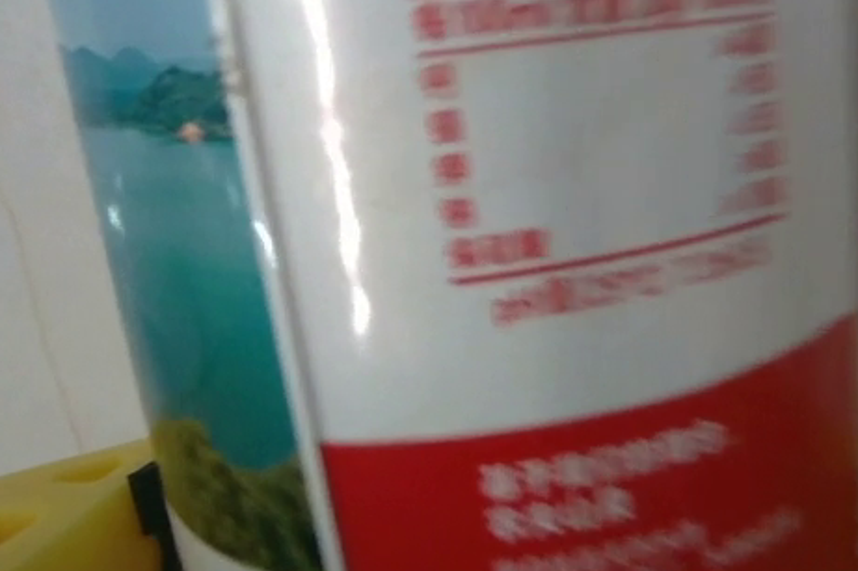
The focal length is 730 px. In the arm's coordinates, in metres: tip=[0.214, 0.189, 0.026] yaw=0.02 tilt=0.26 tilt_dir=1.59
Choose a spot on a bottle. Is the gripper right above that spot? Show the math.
Bottle: at (516, 449)
Where the gripper would land: (546, 419)
Offset right in the picture ≈ -0.002 m
Offset up in the picture ≈ 0.027 m (measured in the arm's xy plane; from this camera angle, the point appears below the landing spot)
Picture right, in the arm's axes = (cos(yaw), sin(yaw)) = (cos(0.02), sin(0.02)) = (1.000, 0.020)
Picture up, in the arm's axes = (-sin(yaw), cos(yaw)) = (-0.020, 1.000)
Move = offset right · picture right + offset up · picture up = -0.002 · (1.000, 0.020) + 0.027 · (-0.020, 1.000) = (-0.003, 0.027) m
New position = tip + move = (0.214, 0.189) + (-0.003, 0.027) = (0.211, 0.216) m
Distance to move = √((-0.003)² + 0.027²) = 0.027 m
Lined up (within 0.02 m)? 0.027 ≥ 0.02, so no
